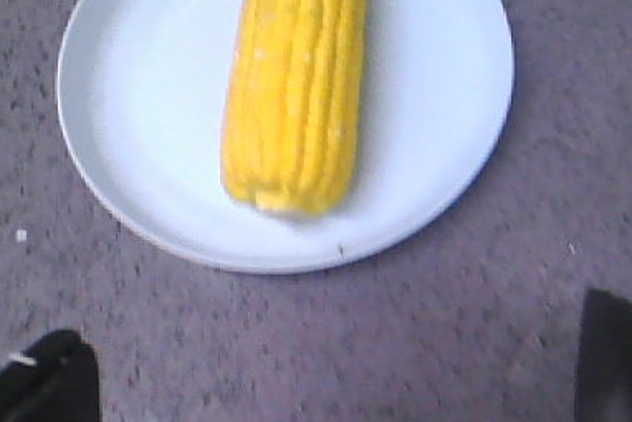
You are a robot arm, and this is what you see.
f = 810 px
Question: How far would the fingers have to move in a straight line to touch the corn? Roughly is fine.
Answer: Looks like 21 cm.

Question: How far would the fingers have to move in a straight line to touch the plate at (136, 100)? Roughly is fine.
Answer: Looks like 25 cm.

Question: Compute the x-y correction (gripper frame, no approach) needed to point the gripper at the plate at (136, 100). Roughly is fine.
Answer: It's 9 cm to the left and 3 cm down in the gripper's frame.

